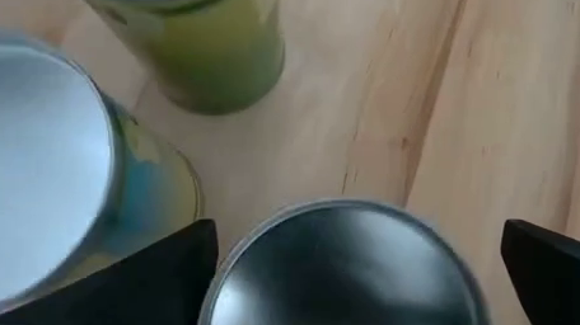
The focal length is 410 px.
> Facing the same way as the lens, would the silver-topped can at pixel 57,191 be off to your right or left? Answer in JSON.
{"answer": "left"}
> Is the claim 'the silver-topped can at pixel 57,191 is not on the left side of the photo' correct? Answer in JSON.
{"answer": "no"}
